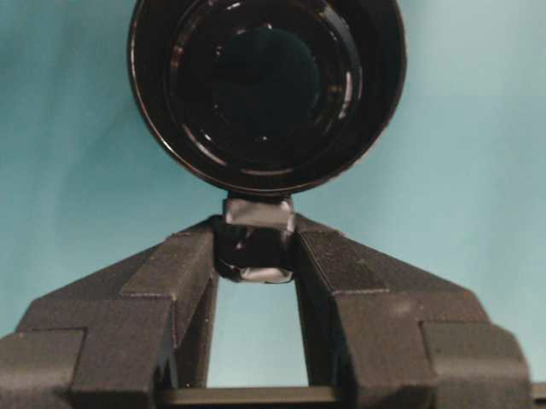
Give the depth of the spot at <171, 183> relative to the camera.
Roughly 20.5cm from the viewpoint.

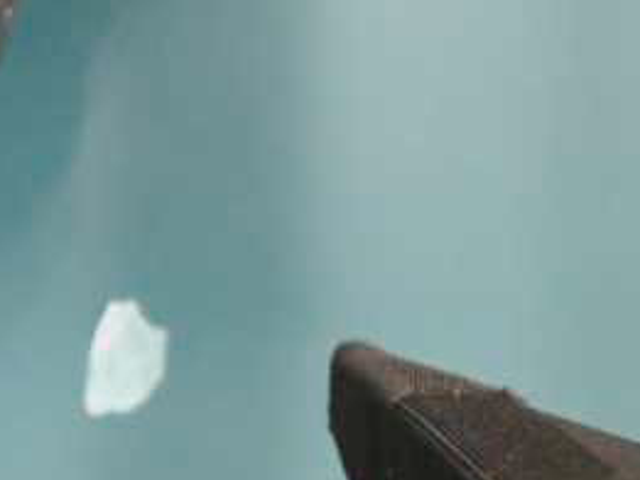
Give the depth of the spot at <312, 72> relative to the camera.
Roughly 26.3cm from the viewpoint.

